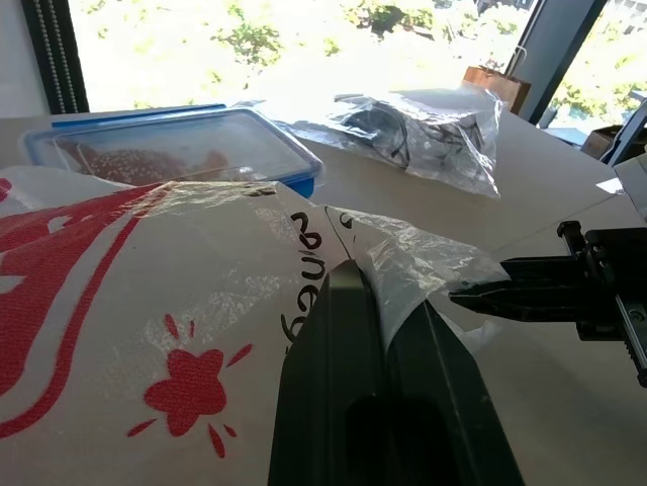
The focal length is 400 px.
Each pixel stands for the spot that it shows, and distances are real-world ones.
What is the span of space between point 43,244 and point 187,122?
27.5cm

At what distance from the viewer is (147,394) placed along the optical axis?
10.1cm

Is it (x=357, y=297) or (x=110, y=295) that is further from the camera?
(x=110, y=295)

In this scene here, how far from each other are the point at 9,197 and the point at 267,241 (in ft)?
0.387

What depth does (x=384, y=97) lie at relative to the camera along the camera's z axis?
23.39 inches

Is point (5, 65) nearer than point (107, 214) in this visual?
No

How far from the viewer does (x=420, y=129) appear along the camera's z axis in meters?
0.536

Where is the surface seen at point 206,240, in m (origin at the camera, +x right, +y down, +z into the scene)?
(-0.035, -0.001, 0.118)

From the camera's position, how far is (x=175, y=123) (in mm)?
358

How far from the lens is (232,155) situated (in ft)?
1.092

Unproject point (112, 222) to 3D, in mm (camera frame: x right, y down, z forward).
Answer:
(-64, -7, 119)

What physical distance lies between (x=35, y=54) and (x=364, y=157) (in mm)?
657

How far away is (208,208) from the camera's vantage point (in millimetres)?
125

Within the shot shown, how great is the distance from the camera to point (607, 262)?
20.1 cm

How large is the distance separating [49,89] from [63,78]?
0.039 meters

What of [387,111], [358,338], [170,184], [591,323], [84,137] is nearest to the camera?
[358,338]

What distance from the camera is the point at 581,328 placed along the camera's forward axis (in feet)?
0.705

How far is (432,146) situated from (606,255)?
0.352 meters

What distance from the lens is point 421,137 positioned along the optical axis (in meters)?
0.531

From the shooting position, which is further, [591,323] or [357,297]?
[591,323]

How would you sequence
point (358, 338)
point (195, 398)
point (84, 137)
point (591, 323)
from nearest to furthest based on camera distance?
point (358, 338)
point (195, 398)
point (591, 323)
point (84, 137)

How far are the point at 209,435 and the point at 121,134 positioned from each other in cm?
30.1

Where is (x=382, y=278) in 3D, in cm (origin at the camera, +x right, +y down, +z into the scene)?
(1.2, 0.7, 7.9)
